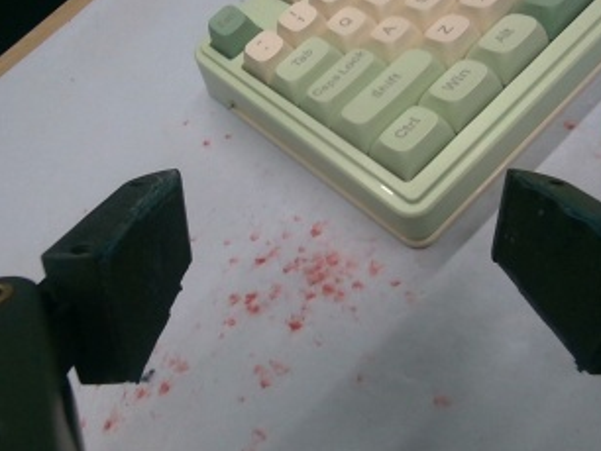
[request] Suppose two copies of the Ctrl key at pixel (417,136) slid sideways at the same speed in opposite directions. Which way, right or left, is the one that exits the photo last going?
[reply] Left
[request] Is a small leftward camera yaw a good way to centre the Ctrl key at pixel (417,136)?
[reply] No
